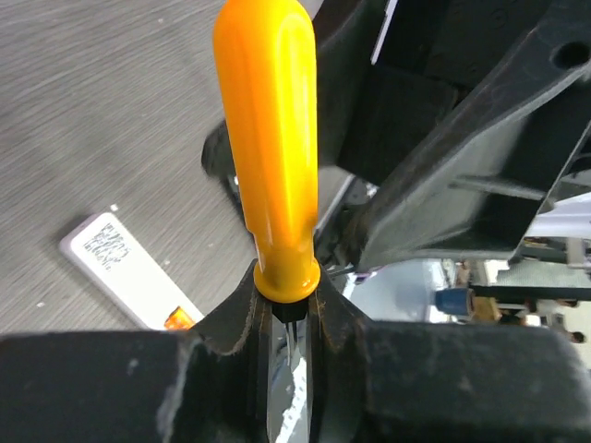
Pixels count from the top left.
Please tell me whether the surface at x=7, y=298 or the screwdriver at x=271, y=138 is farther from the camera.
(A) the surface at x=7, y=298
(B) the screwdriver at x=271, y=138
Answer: (A) the surface at x=7, y=298
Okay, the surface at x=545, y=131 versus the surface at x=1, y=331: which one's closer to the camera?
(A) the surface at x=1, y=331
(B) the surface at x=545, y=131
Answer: (B) the surface at x=545, y=131
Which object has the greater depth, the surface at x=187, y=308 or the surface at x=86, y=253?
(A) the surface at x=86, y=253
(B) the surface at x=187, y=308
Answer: (B) the surface at x=187, y=308
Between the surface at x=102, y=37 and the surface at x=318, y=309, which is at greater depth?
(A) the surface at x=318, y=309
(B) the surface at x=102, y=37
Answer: (B) the surface at x=102, y=37
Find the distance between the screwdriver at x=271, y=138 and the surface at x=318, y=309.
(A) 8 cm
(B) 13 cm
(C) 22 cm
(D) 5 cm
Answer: (D) 5 cm
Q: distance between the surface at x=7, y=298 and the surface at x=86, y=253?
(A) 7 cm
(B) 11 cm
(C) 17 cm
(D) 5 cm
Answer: (D) 5 cm
